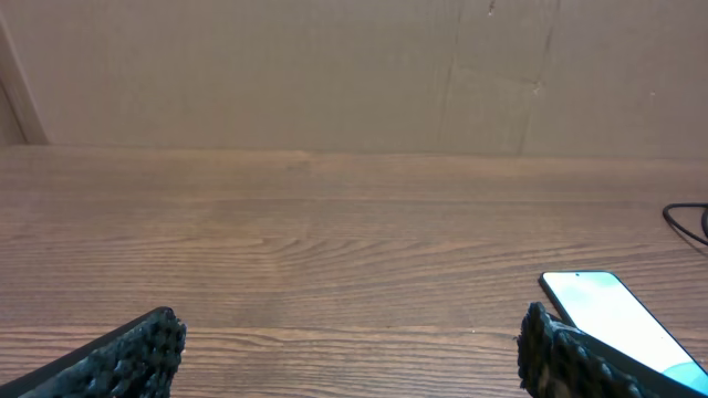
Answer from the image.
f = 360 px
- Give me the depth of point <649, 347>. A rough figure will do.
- 29 cm
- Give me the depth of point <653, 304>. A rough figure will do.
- 33 cm
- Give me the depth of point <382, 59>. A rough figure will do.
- 56 cm
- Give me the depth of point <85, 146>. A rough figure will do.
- 61 cm
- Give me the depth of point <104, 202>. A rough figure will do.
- 46 cm
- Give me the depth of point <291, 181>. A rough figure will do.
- 52 cm
